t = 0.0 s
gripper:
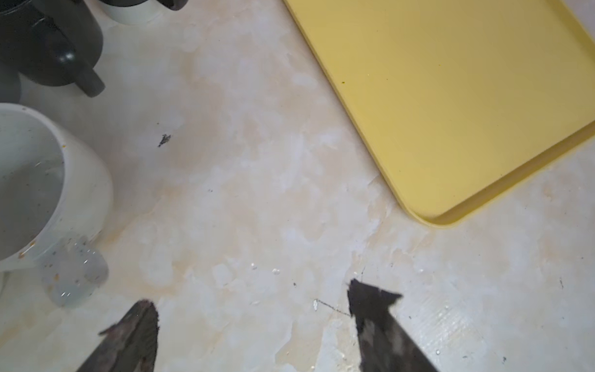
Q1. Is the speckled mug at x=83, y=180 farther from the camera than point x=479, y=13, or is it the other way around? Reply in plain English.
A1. Of the two, the speckled mug at x=83, y=180 and point x=479, y=13, the farther is point x=479, y=13.

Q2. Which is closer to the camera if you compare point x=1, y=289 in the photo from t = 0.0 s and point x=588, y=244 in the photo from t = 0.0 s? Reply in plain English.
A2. Of point x=588, y=244 in the photo from t = 0.0 s and point x=1, y=289 in the photo from t = 0.0 s, the one nearer the lens is point x=1, y=289 in the photo from t = 0.0 s.

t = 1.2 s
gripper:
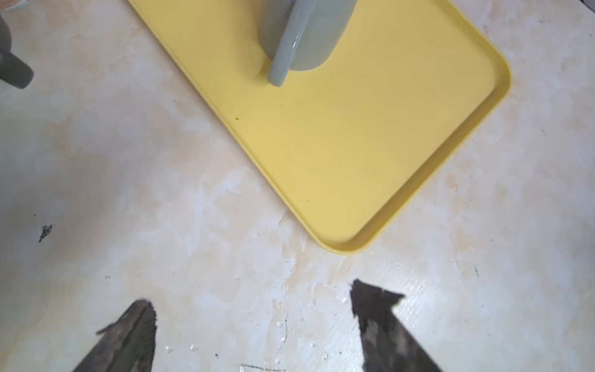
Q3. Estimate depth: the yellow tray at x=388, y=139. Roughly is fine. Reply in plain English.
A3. Judging by eye, the yellow tray at x=388, y=139 is 320 mm from the camera.

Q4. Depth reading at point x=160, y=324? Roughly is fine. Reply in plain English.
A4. Point x=160, y=324 is at a depth of 253 mm.

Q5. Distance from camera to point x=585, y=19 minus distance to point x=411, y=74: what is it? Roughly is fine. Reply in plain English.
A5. The front-to-back separation from point x=411, y=74 back to point x=585, y=19 is 72 mm.

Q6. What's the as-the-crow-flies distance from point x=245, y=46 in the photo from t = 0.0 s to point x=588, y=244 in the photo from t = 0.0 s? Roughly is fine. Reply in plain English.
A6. The real-world distance between point x=245, y=46 in the photo from t = 0.0 s and point x=588, y=244 in the photo from t = 0.0 s is approximately 350 mm.

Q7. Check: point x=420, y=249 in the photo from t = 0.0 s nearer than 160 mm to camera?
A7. No.

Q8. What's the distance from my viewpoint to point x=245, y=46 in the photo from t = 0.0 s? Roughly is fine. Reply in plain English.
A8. The camera sees point x=245, y=46 in the photo from t = 0.0 s at a depth of 304 mm.

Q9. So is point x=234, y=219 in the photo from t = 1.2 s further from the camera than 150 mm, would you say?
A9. Yes.

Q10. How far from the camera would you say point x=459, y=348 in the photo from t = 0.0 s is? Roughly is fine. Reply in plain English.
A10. The distance from the camera to point x=459, y=348 in the photo from t = 0.0 s is 300 mm.

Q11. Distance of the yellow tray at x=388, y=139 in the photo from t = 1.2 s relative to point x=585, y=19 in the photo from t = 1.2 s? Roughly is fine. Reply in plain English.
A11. The straight-line distance between point x=585, y=19 in the photo from t = 1.2 s and the yellow tray at x=388, y=139 in the photo from t = 1.2 s is 302 mm.

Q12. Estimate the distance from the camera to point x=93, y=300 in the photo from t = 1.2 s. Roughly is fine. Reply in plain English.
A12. The camera depth at point x=93, y=300 in the photo from t = 1.2 s is 242 mm.

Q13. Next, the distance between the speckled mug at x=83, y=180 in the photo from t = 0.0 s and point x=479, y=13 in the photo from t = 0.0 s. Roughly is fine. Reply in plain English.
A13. The distance from the speckled mug at x=83, y=180 in the photo from t = 0.0 s to point x=479, y=13 in the photo from t = 0.0 s is 402 mm.

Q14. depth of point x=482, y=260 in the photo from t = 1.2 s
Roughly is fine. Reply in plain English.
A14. The z-distance from the camera to point x=482, y=260 in the photo from t = 1.2 s is 326 mm.

